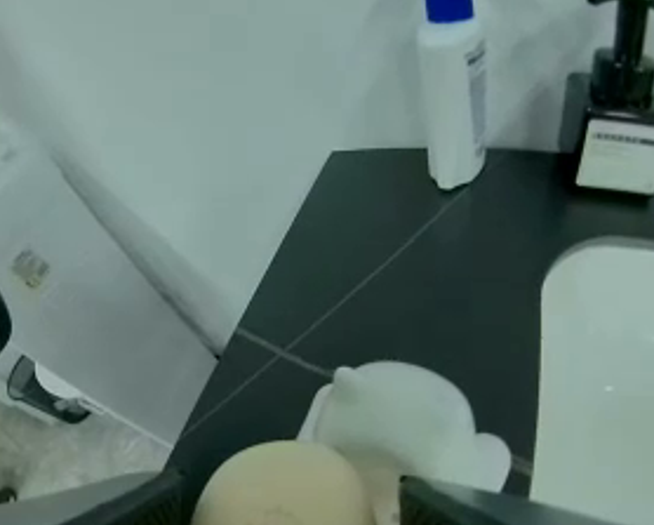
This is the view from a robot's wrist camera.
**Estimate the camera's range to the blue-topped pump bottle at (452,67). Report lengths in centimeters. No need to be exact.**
21

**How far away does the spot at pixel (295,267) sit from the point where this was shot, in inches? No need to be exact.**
10

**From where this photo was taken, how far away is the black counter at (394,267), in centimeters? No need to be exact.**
23

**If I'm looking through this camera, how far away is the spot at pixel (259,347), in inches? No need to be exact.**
8

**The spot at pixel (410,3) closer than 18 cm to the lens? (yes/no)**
no

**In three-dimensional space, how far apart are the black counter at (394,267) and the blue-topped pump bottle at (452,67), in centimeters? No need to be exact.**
13

